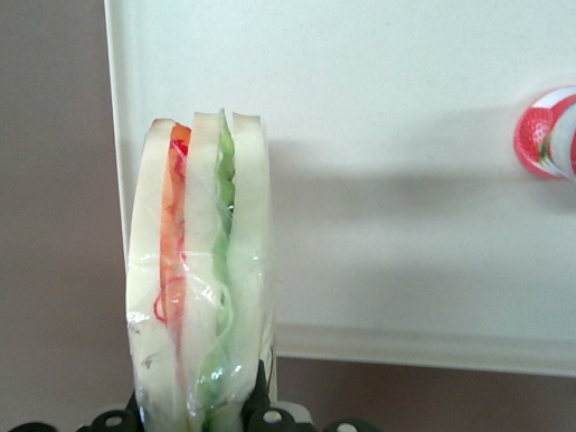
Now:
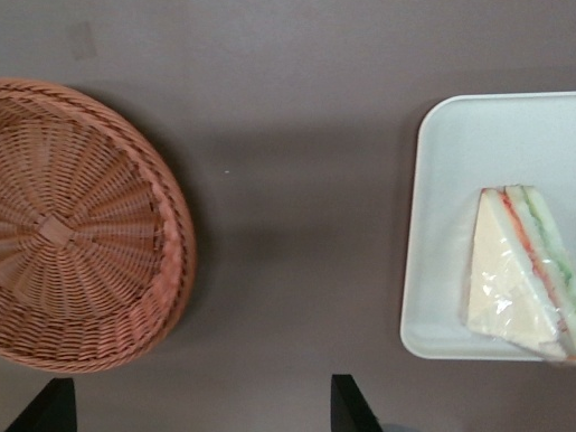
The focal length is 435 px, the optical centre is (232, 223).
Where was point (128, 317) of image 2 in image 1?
out of view
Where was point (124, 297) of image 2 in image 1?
out of view
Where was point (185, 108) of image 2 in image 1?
out of view
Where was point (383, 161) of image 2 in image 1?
[73, 31]
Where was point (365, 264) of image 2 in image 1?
[74, 200]
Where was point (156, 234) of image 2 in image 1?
out of view
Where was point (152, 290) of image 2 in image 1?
out of view
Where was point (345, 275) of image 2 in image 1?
[50, 217]
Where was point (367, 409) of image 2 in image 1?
on the gripper
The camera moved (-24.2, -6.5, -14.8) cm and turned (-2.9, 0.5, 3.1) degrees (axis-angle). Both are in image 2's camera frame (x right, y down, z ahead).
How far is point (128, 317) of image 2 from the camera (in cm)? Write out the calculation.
Same point in image 1: out of view, so can't triangulate
Depth by eye ~ 45.6 cm
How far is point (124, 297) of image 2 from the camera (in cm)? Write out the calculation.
Same point in image 1: out of view, so can't triangulate
Depth by eye ~ 46.0 cm
